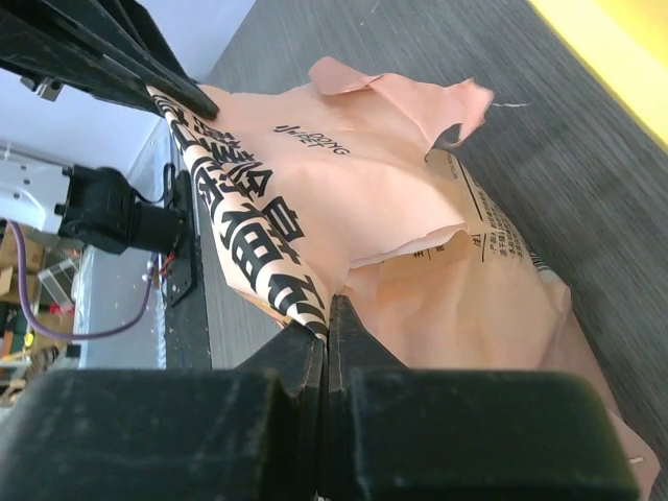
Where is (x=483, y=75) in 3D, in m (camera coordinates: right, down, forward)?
(0.097, -0.114, 0.265)

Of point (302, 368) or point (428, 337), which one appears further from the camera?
point (428, 337)

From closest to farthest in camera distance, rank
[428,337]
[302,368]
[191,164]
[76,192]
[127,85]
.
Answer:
[302,368]
[191,164]
[428,337]
[127,85]
[76,192]

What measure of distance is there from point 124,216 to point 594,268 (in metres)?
0.474

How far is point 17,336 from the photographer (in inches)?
113.61

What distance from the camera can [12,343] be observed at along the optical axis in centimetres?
285.3

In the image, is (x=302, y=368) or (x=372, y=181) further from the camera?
(x=372, y=181)

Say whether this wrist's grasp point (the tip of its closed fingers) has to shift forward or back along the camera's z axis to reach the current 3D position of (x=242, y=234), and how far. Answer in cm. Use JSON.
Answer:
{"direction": "back", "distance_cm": 2.9}

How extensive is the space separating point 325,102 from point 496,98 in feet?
0.362

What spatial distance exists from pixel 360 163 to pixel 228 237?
60mm

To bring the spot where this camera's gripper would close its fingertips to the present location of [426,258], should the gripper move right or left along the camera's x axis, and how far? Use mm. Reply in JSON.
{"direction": "right", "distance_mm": 41}

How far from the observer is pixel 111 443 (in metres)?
0.030

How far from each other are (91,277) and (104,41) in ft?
2.722

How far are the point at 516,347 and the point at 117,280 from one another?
742 millimetres

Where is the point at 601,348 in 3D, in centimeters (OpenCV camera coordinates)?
(12.2, 4.5, 18.6)

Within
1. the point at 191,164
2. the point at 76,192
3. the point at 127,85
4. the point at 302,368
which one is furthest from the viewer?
the point at 76,192

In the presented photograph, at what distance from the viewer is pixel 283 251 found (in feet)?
0.387

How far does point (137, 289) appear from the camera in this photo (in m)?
0.655

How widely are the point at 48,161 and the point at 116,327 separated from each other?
0.349 metres

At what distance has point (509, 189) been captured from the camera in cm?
23.6

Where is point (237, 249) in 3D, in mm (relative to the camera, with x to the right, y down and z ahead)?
(-29, 0, 121)

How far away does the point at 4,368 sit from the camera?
2.647m

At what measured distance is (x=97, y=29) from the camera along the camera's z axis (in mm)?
176

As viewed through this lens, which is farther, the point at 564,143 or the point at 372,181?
the point at 564,143

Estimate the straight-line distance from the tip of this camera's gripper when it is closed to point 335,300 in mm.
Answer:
20

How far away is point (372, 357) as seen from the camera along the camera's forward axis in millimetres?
86

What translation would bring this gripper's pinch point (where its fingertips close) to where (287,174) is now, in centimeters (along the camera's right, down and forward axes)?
(-1.5, -4.6, 0.4)
